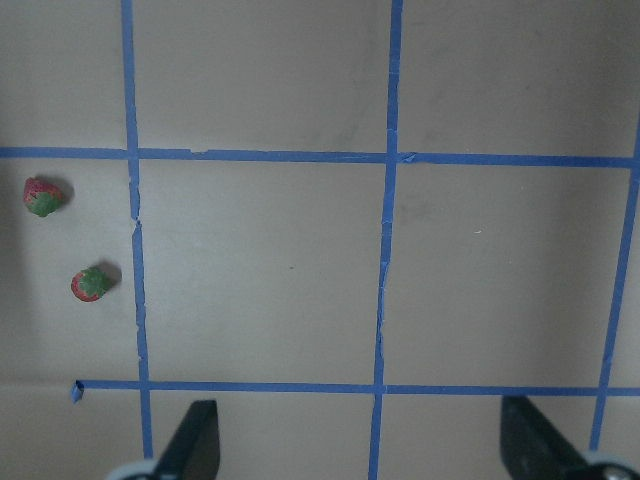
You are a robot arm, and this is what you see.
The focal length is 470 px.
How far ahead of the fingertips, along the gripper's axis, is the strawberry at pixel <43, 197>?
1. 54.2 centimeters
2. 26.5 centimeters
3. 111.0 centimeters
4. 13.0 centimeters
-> 2. 26.5 centimeters
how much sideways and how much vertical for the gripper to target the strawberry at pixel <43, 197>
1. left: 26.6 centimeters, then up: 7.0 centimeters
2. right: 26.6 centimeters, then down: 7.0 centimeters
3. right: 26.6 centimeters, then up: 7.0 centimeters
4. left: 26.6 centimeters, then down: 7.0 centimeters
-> 1. left: 26.6 centimeters, then up: 7.0 centimeters
